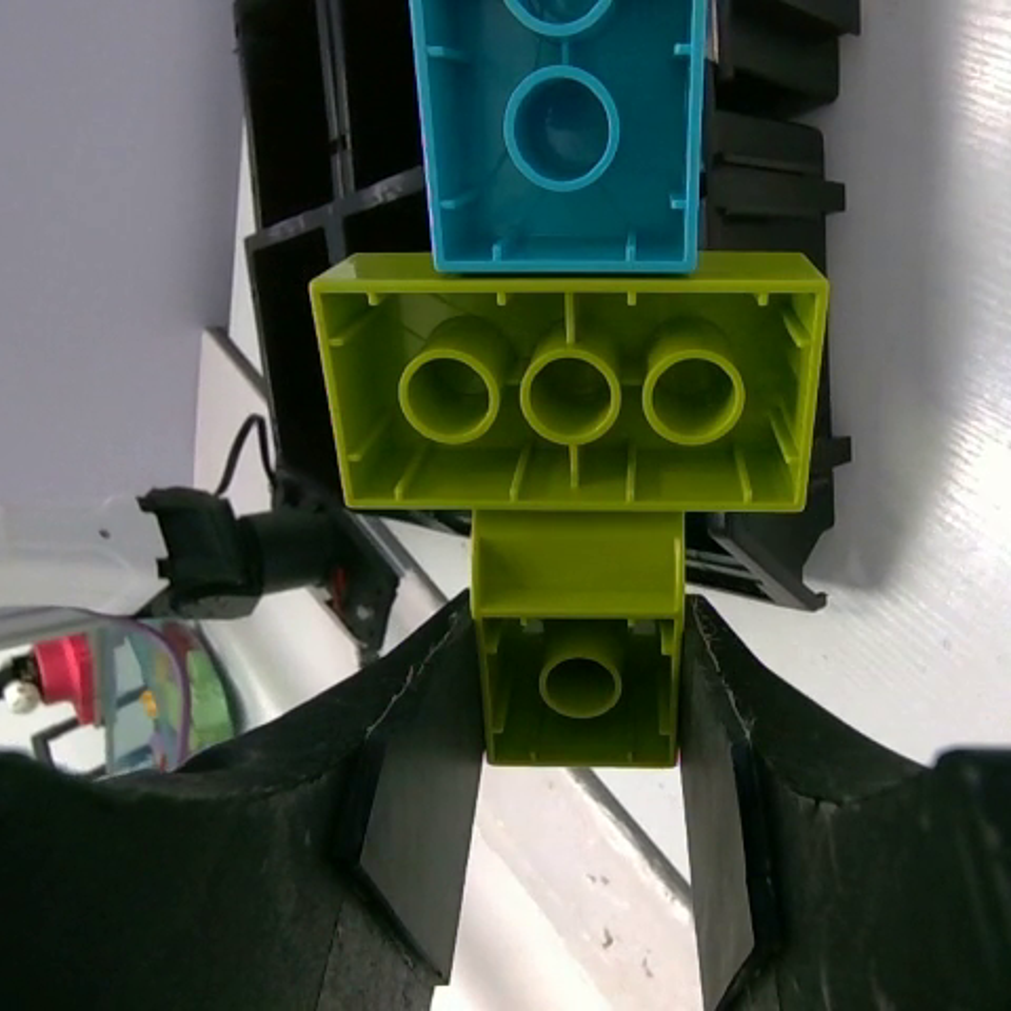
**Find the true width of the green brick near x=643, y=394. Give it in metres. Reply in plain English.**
The breadth of the green brick near x=643, y=394 is about 0.034 metres.

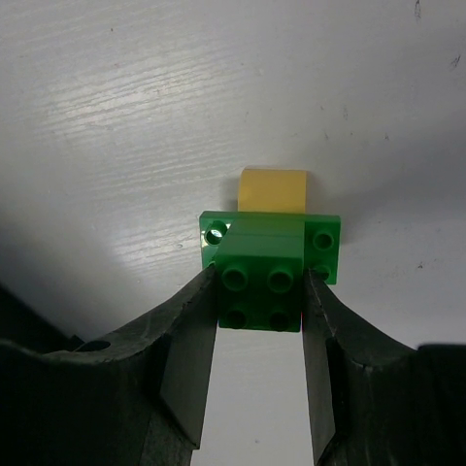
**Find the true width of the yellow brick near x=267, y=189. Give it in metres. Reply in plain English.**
The breadth of the yellow brick near x=267, y=189 is about 0.020 metres.

